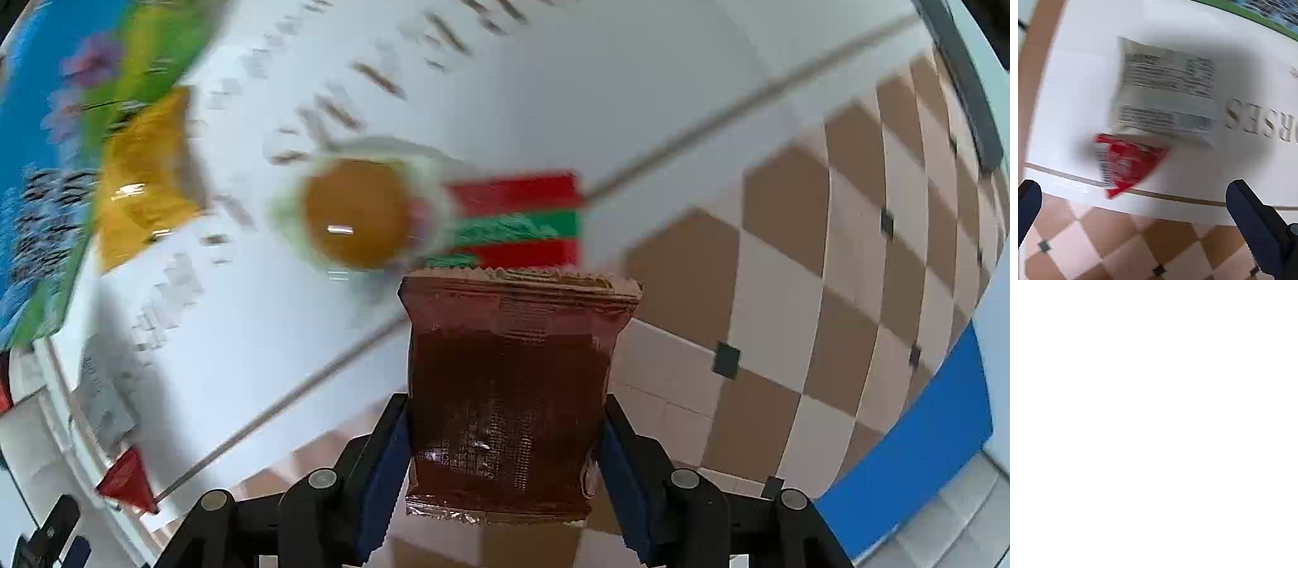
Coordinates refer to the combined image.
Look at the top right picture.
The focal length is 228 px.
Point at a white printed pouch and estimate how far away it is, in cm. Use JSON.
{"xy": [1166, 93], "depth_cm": 20.3}
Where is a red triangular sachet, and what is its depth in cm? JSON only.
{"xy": [1127, 163], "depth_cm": 18.9}
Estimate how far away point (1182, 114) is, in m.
0.202
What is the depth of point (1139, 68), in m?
0.204
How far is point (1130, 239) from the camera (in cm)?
19.8
